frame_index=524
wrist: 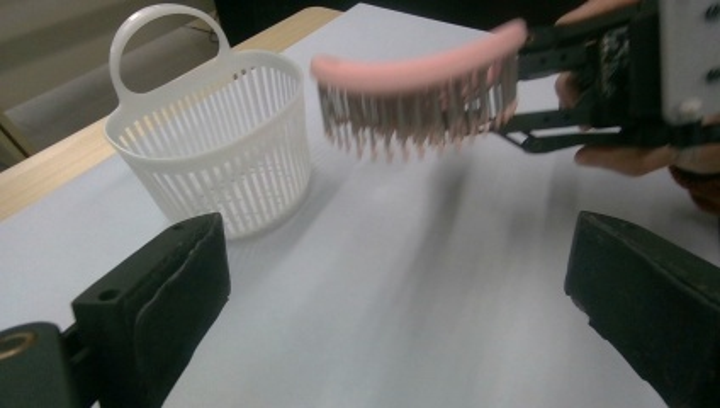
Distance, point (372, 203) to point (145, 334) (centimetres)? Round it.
approximately 26 centimetres
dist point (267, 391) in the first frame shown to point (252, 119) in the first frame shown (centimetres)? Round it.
approximately 22 centimetres
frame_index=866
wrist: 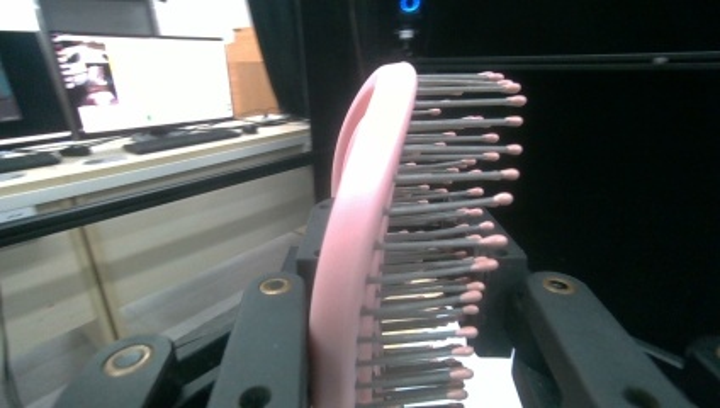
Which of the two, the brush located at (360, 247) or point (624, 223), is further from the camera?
point (624, 223)
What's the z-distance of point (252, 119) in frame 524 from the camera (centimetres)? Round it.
approximately 33 centimetres
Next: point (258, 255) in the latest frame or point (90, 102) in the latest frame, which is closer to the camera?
point (90, 102) in the latest frame
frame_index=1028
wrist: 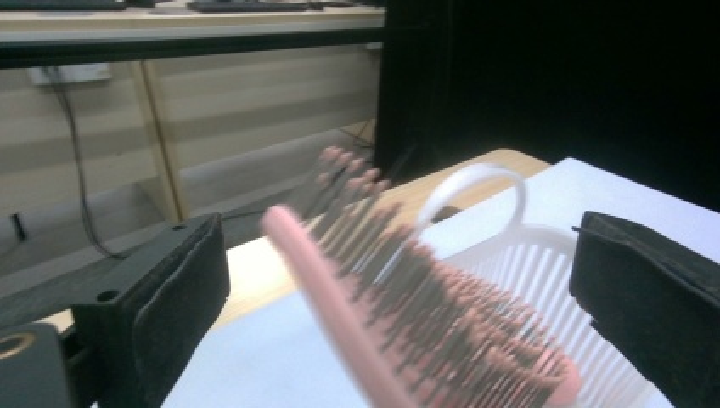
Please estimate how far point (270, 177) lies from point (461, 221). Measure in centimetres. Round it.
approximately 147 centimetres
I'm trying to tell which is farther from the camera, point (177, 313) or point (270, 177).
point (270, 177)
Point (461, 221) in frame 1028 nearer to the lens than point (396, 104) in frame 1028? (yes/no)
yes
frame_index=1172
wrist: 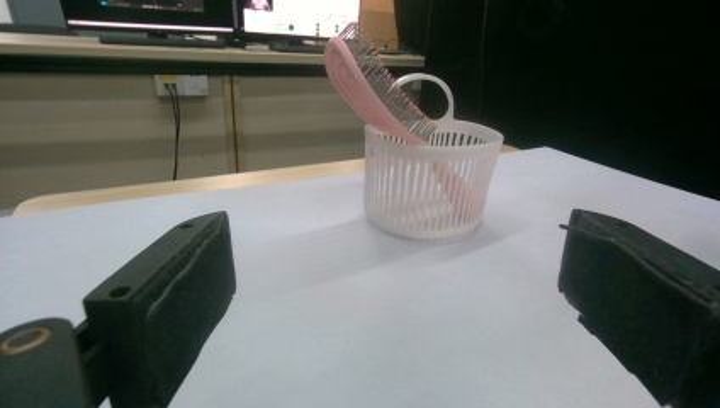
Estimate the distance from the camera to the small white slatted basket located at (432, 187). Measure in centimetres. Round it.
approximately 32 centimetres
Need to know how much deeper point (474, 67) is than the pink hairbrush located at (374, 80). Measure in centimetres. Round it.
approximately 123 centimetres
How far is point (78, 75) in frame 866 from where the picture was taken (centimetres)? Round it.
approximately 128 centimetres
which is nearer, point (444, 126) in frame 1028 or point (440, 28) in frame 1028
point (440, 28) in frame 1028
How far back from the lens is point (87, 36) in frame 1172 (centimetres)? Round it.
approximately 138 centimetres
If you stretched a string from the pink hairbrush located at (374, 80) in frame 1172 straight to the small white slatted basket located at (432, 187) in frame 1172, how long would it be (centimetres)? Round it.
approximately 10 centimetres
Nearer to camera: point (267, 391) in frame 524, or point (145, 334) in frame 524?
point (145, 334) in frame 524
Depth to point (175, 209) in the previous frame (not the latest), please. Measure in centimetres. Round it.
approximately 136 centimetres
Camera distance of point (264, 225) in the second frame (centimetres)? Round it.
approximately 168 centimetres
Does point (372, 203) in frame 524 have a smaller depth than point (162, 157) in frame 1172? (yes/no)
yes
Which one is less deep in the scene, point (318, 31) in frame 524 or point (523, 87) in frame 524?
point (523, 87) in frame 524
